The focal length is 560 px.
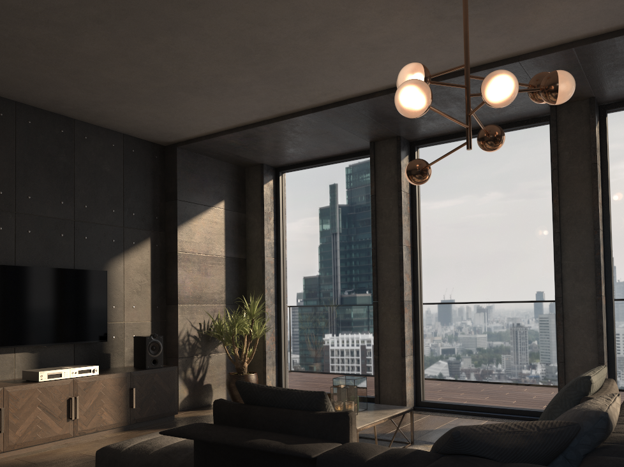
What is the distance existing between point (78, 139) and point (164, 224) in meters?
1.32

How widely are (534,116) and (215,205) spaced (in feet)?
12.2

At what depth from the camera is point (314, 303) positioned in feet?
23.1

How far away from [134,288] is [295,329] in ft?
6.95

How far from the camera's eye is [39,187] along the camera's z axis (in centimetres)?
531

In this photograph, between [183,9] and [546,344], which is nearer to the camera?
[183,9]

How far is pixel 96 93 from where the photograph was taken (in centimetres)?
509

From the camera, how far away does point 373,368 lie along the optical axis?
649 cm

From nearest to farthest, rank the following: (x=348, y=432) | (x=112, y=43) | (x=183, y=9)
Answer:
(x=348, y=432) < (x=183, y=9) < (x=112, y=43)

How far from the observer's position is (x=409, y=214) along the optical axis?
20.8 ft

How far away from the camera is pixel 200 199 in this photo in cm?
680

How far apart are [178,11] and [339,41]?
115 centimetres

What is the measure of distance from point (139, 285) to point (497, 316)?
384 cm

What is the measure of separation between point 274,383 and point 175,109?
3.59 m

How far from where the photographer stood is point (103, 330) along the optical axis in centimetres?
560

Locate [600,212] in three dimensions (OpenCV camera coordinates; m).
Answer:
(2.63, -0.19, 5.19)

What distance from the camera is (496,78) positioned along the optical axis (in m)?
2.96

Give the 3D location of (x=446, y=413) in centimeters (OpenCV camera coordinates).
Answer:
(142, 190, 578)

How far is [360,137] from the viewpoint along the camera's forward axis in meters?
6.34

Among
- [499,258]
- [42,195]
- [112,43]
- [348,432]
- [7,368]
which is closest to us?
[348,432]

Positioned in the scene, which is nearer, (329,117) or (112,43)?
(112,43)

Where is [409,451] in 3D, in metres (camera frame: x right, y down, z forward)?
(0.35, 0.79, 1.97)

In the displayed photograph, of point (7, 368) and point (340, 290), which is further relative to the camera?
point (340, 290)
